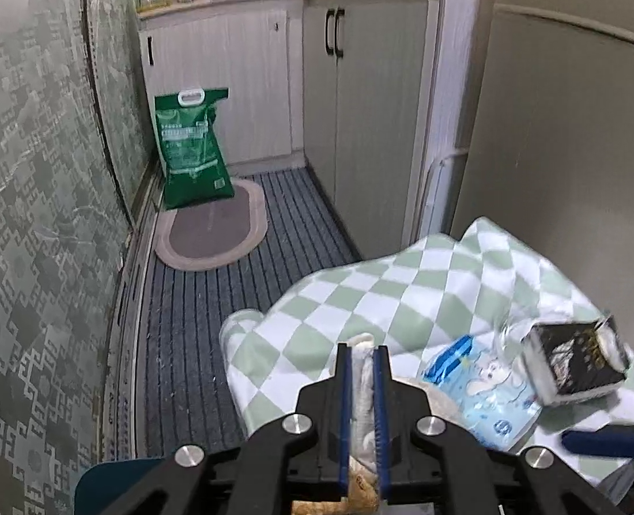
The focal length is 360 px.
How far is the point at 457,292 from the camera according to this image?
0.838 feet

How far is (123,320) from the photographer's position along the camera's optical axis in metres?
0.709

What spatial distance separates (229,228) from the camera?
112.5 cm

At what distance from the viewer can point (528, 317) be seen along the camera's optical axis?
243mm

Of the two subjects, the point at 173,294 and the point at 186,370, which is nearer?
the point at 186,370

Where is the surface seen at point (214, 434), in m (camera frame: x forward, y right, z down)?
(0.611, -0.210, 0.339)

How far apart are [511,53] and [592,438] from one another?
43.4 cm

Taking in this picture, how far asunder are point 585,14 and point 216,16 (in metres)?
1.145

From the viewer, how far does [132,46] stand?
1.018m

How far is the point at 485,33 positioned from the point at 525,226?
30.1cm

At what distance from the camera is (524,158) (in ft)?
1.255

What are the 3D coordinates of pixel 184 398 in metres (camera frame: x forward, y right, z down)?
(0.670, -0.286, 0.293)

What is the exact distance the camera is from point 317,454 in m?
0.073

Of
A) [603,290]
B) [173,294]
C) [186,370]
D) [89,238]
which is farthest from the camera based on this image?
[173,294]

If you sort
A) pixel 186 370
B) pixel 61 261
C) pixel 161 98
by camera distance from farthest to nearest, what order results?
1. pixel 161 98
2. pixel 186 370
3. pixel 61 261

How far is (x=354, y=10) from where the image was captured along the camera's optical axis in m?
0.631

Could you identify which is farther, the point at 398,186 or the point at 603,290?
the point at 398,186

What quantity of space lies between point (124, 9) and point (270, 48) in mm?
582

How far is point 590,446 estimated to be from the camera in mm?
115

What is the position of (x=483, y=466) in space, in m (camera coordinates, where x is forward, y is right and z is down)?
(0.059, 0.034, 0.044)

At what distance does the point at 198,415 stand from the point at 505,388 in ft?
2.055

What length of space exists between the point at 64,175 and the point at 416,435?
0.706 meters

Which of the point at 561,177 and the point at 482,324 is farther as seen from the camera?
the point at 561,177
